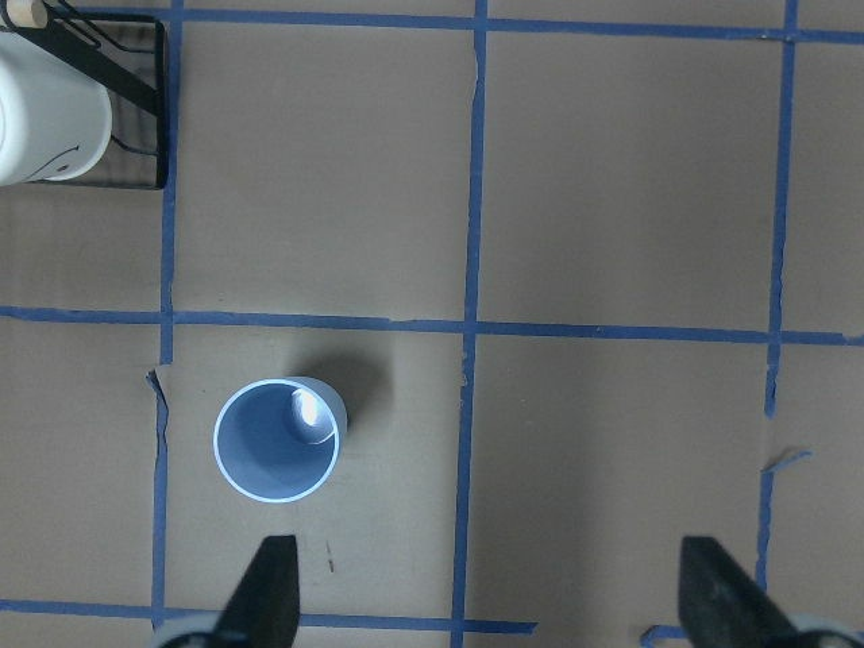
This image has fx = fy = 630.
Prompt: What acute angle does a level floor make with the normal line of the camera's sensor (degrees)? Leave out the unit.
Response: 89

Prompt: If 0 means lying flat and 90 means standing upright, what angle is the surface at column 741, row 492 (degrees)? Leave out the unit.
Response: 0

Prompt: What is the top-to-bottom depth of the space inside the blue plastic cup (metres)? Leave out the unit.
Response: 0.10

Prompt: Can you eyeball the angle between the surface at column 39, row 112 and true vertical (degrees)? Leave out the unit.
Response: 4

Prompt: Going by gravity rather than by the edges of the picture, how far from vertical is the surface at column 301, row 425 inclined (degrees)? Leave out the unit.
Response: 87

